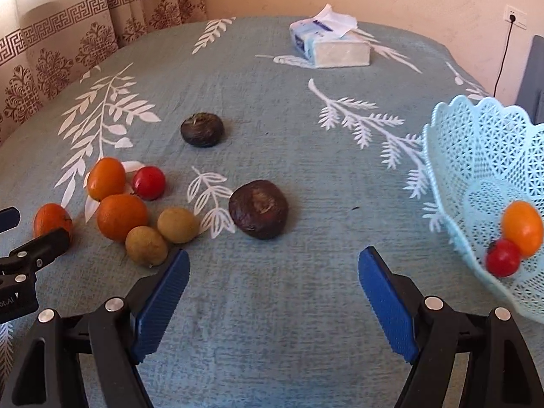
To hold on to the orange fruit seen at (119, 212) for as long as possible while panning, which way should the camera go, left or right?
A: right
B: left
B

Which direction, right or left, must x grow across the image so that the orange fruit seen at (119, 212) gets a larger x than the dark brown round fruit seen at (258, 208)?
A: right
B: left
B

